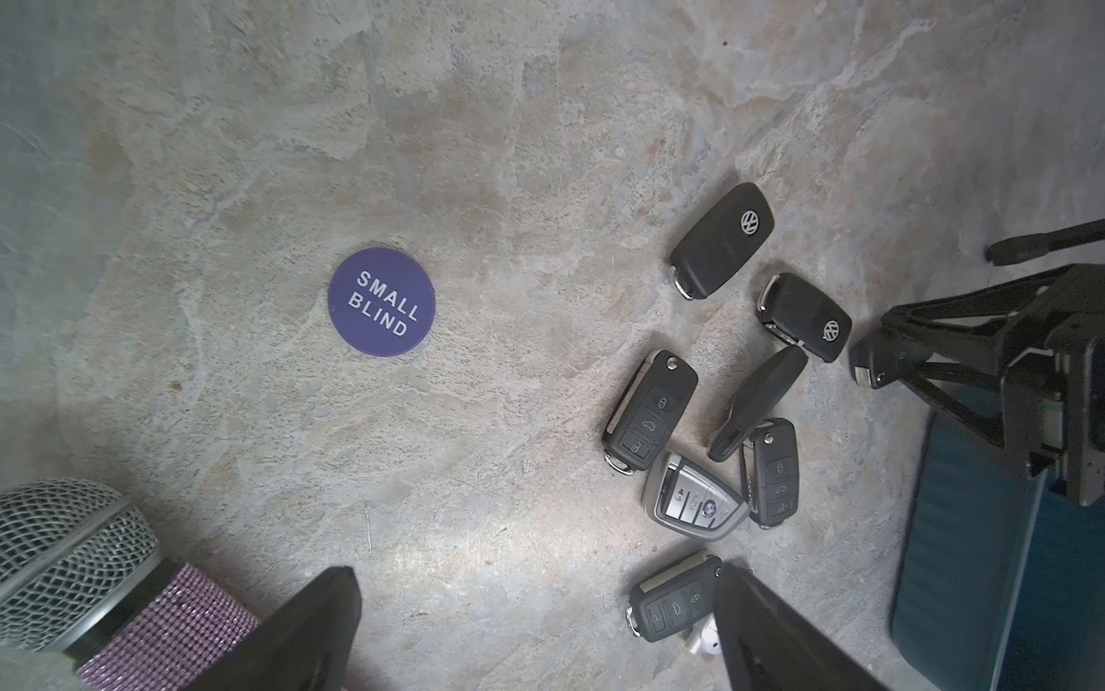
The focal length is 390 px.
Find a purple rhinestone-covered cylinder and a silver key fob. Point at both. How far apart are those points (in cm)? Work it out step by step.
Purple rhinestone-covered cylinder: pixel (193, 622), depth ≈ 14.8 cm
Silver key fob: pixel (688, 500), depth ≈ 22.9 cm
Offset across the image ≈ 22.2 cm
Depth offset = 22.9 − 14.8 = 8.1 cm
Distance = √(offset across the image² + depth offset²) = √(22.2² + 8.1²) = 23.6 cm
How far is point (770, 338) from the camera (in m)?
0.246
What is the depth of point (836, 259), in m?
0.252
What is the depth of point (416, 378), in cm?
19.0
